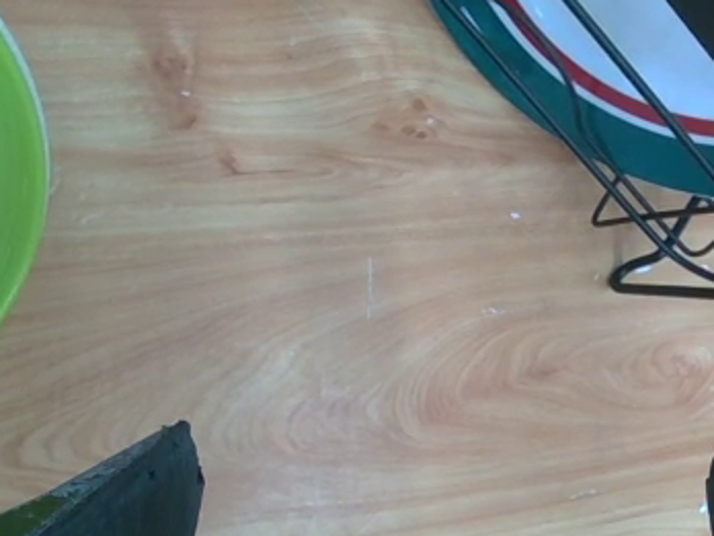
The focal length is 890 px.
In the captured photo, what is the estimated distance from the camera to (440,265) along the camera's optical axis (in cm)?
34.3

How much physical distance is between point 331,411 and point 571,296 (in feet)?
0.381

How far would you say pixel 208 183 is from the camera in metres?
0.310

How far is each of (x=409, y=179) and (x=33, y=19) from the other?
0.135 m

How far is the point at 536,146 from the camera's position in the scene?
0.364m

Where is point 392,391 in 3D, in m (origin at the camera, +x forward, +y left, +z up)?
(0.331, -0.014, -0.046)

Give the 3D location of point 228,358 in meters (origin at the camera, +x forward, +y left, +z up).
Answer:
(0.308, 0.043, -0.031)

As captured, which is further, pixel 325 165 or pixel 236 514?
pixel 325 165

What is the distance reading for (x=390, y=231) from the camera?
335mm

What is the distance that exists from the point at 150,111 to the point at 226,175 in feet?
0.103

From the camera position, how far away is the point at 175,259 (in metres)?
0.304

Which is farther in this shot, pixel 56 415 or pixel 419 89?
pixel 419 89

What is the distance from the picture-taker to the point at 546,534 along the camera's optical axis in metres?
0.353

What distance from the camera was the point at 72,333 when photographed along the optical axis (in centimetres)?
28.9

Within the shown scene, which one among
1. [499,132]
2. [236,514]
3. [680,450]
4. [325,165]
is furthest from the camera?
[680,450]

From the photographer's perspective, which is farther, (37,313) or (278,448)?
(278,448)

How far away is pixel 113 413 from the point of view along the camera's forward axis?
0.956ft

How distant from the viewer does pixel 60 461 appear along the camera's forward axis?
285 millimetres

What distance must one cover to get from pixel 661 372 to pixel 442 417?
0.113 m

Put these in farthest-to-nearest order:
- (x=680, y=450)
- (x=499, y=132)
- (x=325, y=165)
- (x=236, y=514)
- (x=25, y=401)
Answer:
1. (x=680, y=450)
2. (x=499, y=132)
3. (x=325, y=165)
4. (x=236, y=514)
5. (x=25, y=401)

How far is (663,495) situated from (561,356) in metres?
0.085

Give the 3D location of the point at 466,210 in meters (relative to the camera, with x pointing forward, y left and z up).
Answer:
(0.349, -0.044, 0.022)

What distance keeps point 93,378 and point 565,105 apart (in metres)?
0.200
